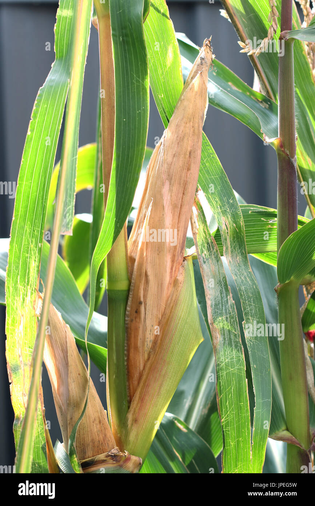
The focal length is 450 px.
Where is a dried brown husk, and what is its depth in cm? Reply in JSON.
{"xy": [164, 216], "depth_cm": 30.4}
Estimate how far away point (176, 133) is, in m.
0.302
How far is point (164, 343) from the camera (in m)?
0.307
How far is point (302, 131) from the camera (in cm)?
41.6
